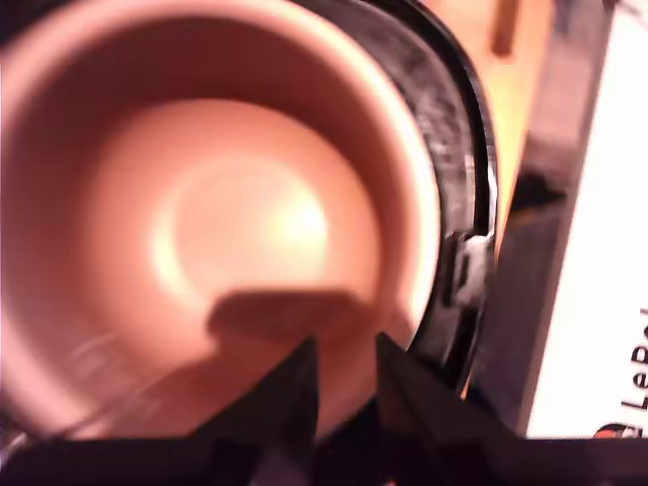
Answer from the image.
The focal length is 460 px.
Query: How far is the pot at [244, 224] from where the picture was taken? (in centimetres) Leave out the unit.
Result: 17.7
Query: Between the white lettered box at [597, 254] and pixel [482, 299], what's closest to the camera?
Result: pixel [482, 299]
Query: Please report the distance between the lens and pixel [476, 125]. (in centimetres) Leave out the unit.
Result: 16.0
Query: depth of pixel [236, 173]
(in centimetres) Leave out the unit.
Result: 17.6
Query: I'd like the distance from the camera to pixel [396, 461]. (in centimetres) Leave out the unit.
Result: 10.9
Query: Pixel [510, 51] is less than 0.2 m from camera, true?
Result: No.
